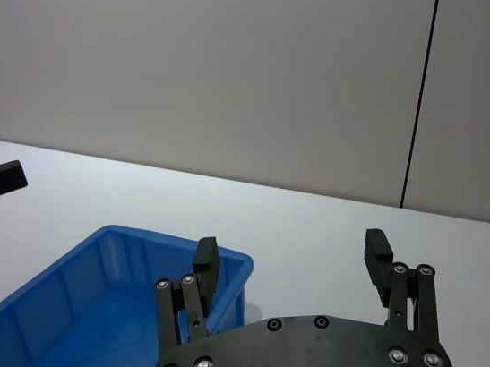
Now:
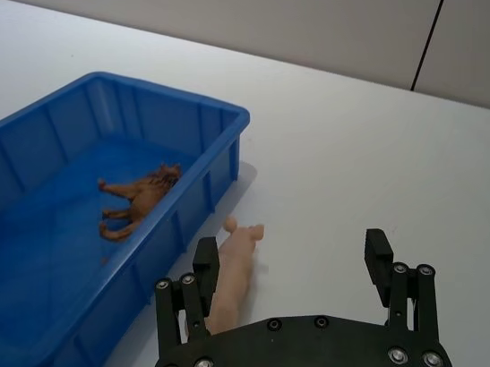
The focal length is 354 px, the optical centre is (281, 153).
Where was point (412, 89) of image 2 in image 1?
[401, 206]
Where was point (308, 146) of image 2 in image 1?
[310, 279]
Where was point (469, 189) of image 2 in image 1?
[472, 314]
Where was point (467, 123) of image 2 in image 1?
[458, 238]
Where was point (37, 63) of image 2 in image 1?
[47, 207]
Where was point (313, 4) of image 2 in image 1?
[301, 137]
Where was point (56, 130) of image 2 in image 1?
[67, 289]
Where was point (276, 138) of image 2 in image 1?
[278, 272]
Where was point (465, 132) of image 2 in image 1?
[458, 248]
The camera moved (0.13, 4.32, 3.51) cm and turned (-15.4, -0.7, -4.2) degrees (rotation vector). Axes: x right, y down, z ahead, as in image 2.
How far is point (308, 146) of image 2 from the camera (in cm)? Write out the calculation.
Match in image 1: (310, 279)
Lens distortion: small
Corrected for the turn = (310, 279) rotated by (15.4, 0.7, 4.2) degrees = (307, 181)
Shift in y = 181 - 146 = 35 px
Pixels from centre = 181 - 153 = 28 px
Depth = (focal length * move down - pixels from centre * move ahead) / shift = (354 * 4.32 - 28 * 3.51) / 35 = (1529.28 - 98.28) / 35 = 1431 / 35 = 40.9 cm
